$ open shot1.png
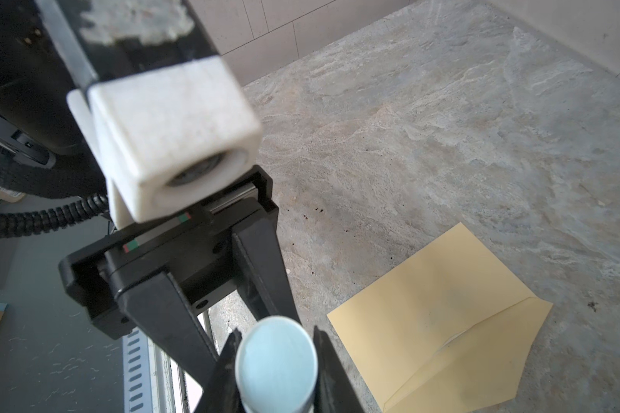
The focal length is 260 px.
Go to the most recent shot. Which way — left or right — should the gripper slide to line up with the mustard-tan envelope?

Right.

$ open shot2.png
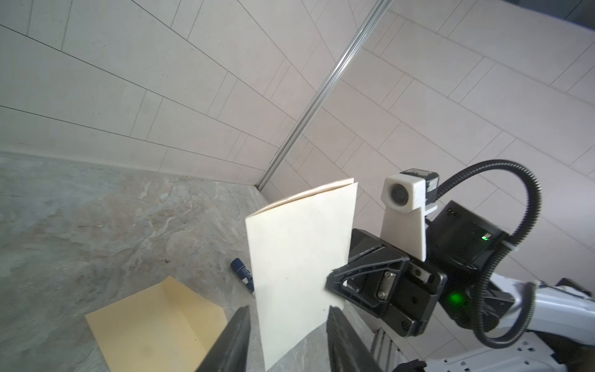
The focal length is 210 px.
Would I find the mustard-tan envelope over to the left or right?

Left.

